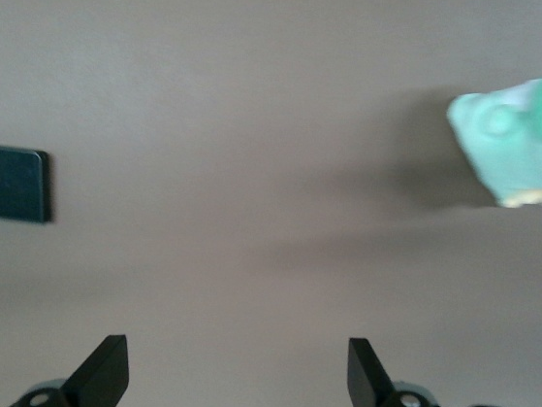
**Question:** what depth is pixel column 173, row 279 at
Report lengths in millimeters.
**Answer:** Approx. 455 millimeters.

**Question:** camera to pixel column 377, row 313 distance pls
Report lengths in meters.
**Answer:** Approx. 0.462 meters.

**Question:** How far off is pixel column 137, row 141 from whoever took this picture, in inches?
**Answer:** Approx. 16.6 inches.

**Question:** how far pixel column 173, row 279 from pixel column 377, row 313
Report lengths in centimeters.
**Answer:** Approx. 25.5 centimeters.

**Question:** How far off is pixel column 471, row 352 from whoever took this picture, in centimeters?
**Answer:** Approx. 47.0 centimeters.

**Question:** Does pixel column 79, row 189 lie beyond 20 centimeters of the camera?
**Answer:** Yes.

